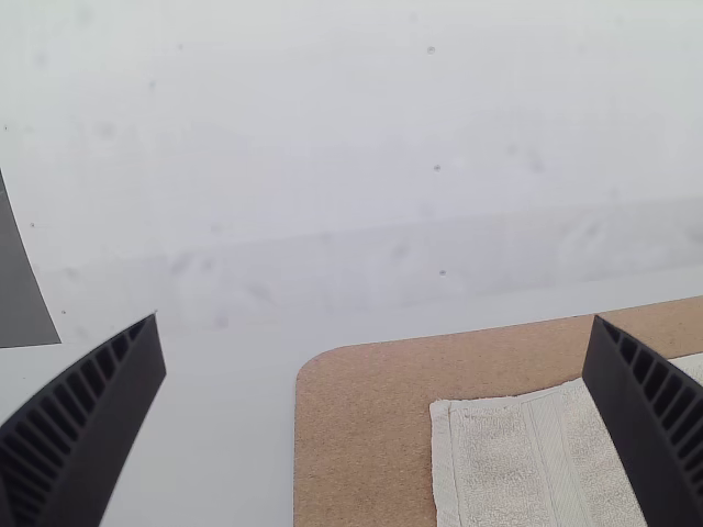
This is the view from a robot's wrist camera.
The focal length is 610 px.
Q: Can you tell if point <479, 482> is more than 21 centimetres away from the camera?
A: yes
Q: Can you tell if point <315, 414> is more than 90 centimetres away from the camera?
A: no
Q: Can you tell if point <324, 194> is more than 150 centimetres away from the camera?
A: no
